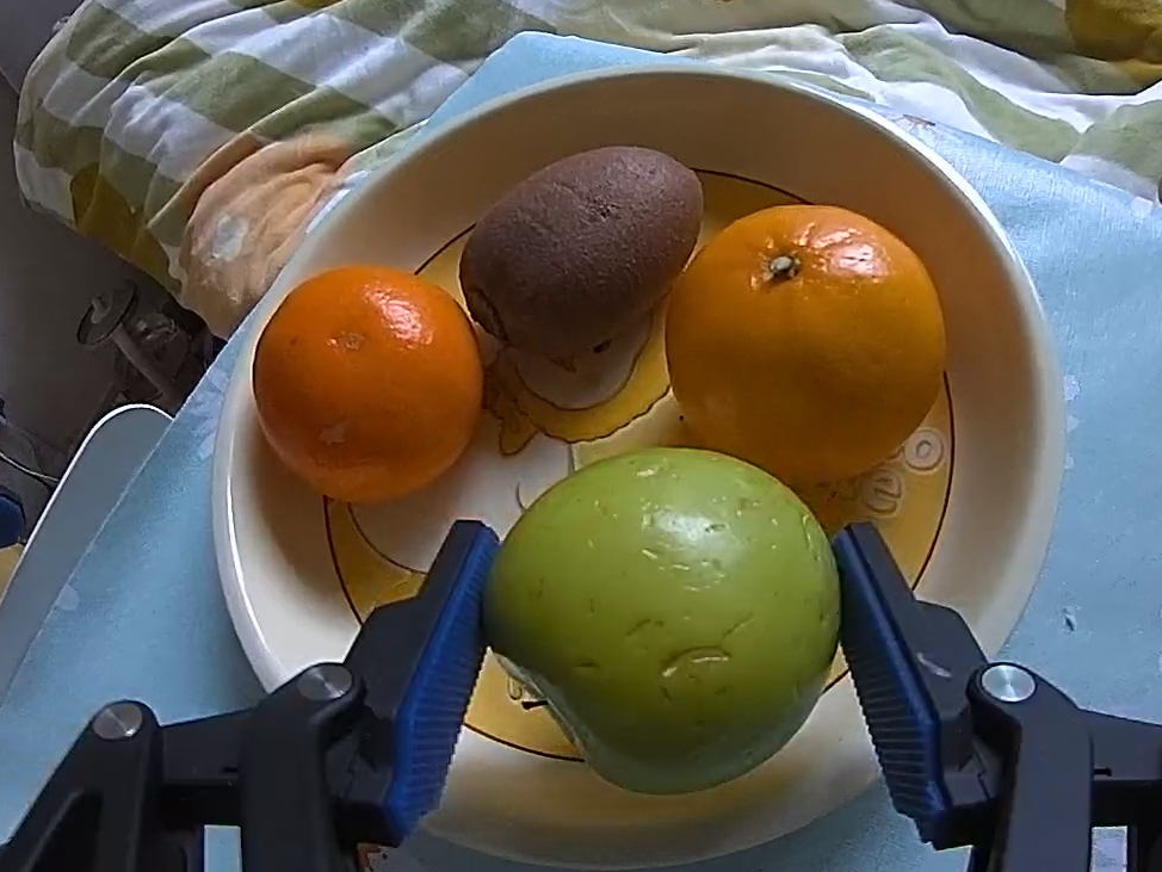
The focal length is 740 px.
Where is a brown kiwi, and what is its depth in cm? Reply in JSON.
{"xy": [583, 248], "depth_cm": 16.6}
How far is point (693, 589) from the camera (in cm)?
9.0
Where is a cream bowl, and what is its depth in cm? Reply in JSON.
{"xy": [999, 305], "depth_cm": 14.9}
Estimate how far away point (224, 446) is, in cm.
16.2
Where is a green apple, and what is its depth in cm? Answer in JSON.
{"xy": [665, 616], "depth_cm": 8.9}
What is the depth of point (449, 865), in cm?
13.6
